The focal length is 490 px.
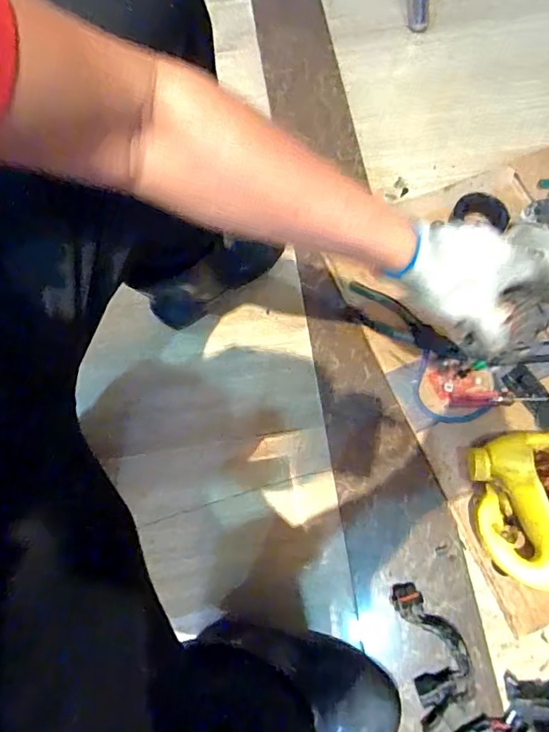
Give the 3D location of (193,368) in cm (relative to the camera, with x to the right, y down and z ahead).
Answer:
(-12.4, 0.3, 75.4)

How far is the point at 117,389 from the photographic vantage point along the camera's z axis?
2.447ft

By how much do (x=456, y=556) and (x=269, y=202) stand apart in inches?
20.59

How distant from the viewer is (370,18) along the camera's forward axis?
987mm

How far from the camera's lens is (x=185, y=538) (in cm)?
69.1

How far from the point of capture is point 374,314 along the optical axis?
74.1 centimetres

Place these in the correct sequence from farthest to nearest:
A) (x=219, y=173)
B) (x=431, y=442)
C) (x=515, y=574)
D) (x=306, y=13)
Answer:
(x=306, y=13) → (x=431, y=442) → (x=515, y=574) → (x=219, y=173)

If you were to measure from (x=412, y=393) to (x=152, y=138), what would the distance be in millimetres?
525

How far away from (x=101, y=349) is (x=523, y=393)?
2.073 feet

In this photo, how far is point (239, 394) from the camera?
0.736 meters

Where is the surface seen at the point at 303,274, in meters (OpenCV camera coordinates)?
(0.049, -0.152, 0.796)

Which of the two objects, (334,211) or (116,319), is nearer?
(334,211)

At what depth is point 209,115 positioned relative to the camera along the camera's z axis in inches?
12.17

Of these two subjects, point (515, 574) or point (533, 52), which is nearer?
point (515, 574)

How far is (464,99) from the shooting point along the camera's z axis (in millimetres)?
922

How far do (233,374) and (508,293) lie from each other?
0.432 m

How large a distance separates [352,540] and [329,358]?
0.258 m

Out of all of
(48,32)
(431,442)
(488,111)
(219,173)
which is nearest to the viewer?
(48,32)

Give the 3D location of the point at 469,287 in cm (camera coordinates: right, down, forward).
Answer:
(15.5, -6.2, 37.9)

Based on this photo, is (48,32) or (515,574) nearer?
(48,32)

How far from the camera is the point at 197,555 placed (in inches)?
26.85

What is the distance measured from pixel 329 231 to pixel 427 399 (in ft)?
1.345

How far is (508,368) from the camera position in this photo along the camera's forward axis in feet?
2.286
